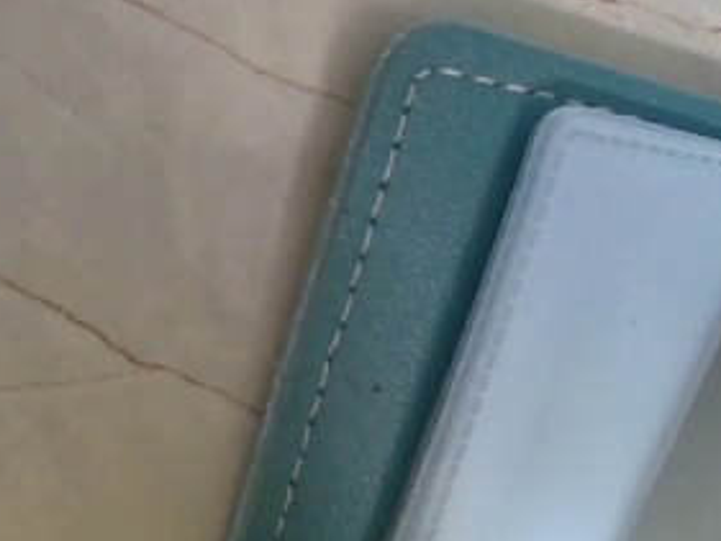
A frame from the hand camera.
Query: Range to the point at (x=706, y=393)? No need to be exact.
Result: 10 centimeters.
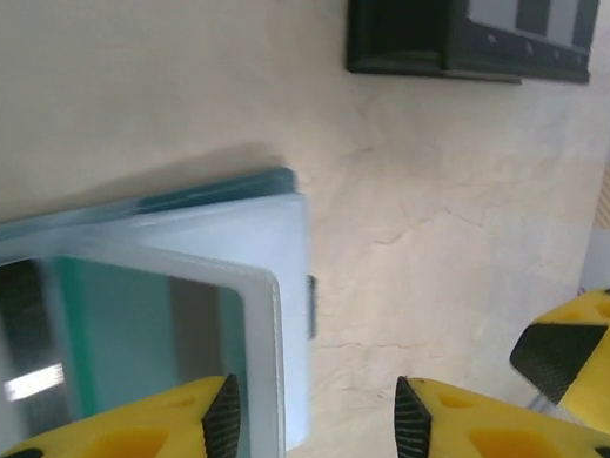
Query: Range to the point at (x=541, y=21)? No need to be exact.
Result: 20 centimeters.
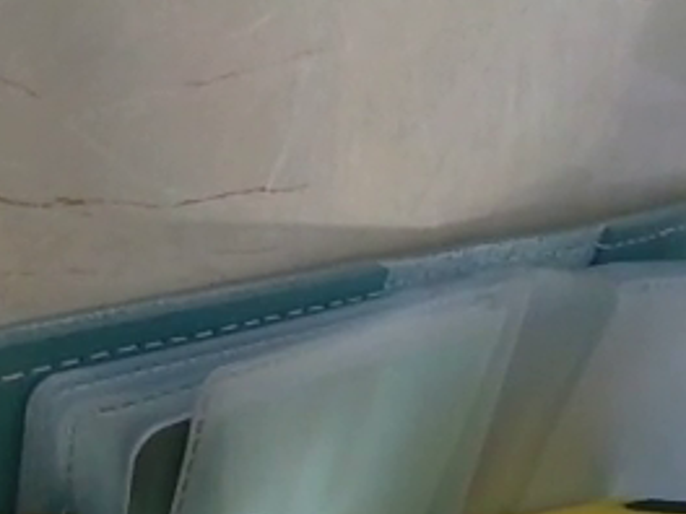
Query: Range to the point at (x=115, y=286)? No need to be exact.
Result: 9 centimeters.
